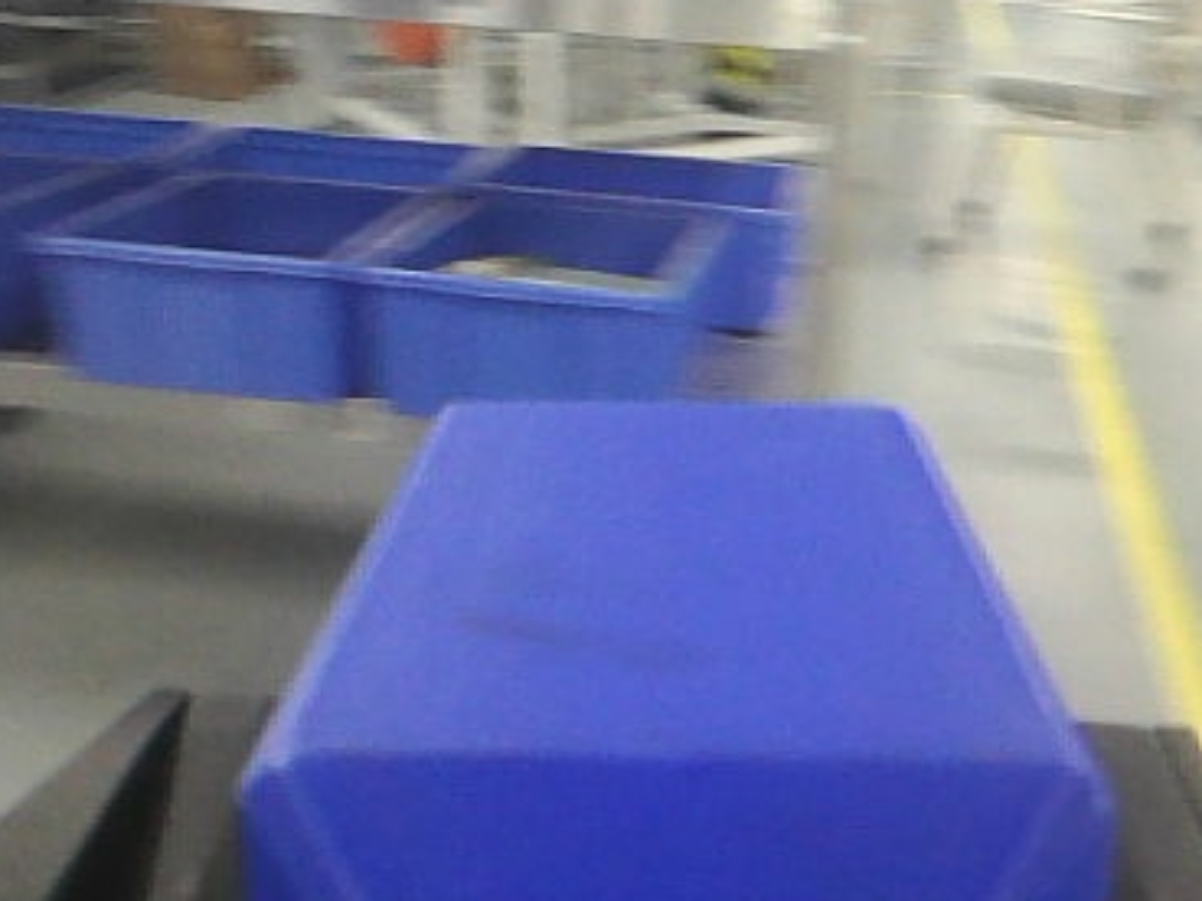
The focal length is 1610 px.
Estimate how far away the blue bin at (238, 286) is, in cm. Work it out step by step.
Actual span ≈ 36.3 cm
Edges: (48, 275), (351, 293)
Span in the image = √((351 − 48)² + (293 − 275)²) = 304 px
Distance from the camera = focal length × actual span ÷ span in the image = 1610 × 36.3 ÷ 304 = 192.2 cm
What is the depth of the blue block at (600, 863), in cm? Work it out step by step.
Actual span ≈ 4.3 cm
Edges: (246, 863), (1108, 863)
Span in the image = 1108 − 246 = 862 px
Distance from the camera = focal length × actual span ÷ span in the image = 1610 × 4.3 ÷ 862 = 8.0 cm
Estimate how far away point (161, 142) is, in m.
2.403
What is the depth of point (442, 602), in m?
0.096
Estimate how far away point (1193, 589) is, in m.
2.360
